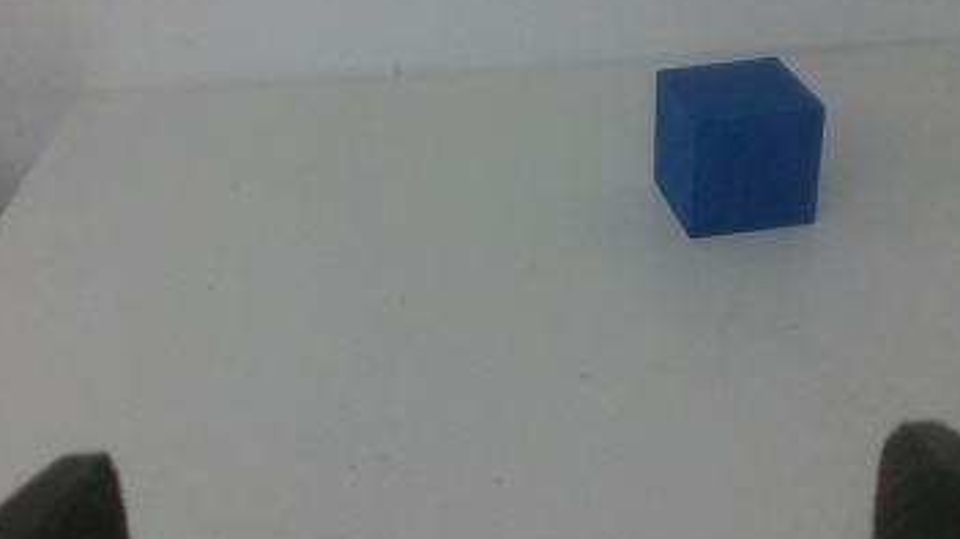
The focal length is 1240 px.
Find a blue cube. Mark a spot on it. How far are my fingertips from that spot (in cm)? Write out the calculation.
Where the fingertips would meet: pixel (510, 536), depth ≈ 11.9 cm
Blue cube: pixel (739, 116), depth ≈ 45.8 cm
Ahead = object depth − fingertip depth = 45.8 − 11.9 = 33.9 cm
Right of the fingertips ≈ 9.6 cm
Down from the fingertips ≈ -6.7 cm
Straight-line distance = √(ahead² + right² + down²) = √(33.9² + 9.6² + (-6.7)²) = 35.9 cm
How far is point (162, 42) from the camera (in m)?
0.61
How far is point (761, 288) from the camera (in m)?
0.44
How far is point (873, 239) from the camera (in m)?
0.47
